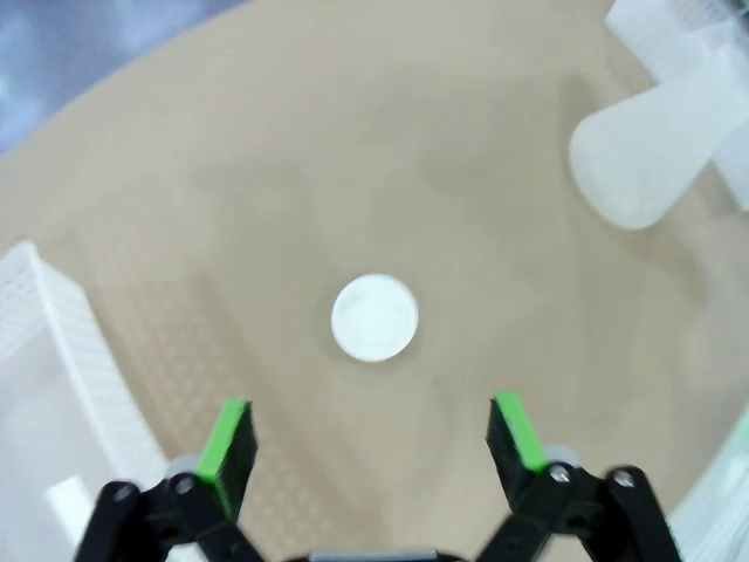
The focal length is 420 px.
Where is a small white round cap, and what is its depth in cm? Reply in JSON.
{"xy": [375, 317], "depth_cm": 26.5}
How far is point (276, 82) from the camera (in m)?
0.296
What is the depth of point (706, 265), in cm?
32.0
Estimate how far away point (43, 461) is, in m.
0.220
